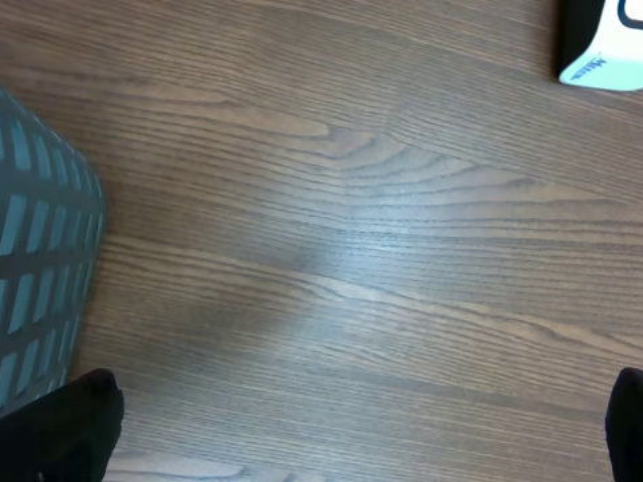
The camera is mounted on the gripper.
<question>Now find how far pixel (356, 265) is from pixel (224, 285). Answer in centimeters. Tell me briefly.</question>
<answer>The distance from pixel (224, 285) to pixel (356, 265) is 10.8 centimeters.</answer>
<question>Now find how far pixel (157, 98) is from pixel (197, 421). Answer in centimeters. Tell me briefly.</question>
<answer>The distance from pixel (197, 421) to pixel (157, 98) is 25.6 centimeters.</answer>
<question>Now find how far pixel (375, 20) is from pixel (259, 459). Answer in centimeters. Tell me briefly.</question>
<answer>The distance from pixel (259, 459) to pixel (375, 20) is 37.5 centimeters.</answer>
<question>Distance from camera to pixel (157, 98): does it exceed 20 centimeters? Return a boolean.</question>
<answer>true</answer>
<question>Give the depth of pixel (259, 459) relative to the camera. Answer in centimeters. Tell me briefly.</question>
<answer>The camera's distance to pixel (259, 459) comes out to 35.2 centimeters.</answer>
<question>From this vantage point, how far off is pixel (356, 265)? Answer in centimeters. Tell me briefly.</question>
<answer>Measured from the camera, pixel (356, 265) is 36.1 centimeters away.</answer>
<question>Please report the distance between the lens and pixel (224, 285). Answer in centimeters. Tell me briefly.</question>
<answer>The image puts pixel (224, 285) at a depth of 34.9 centimeters.</answer>
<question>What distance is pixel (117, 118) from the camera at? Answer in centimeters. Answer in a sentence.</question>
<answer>Seen from the camera, pixel (117, 118) lies at a depth of 34.0 centimeters.</answer>
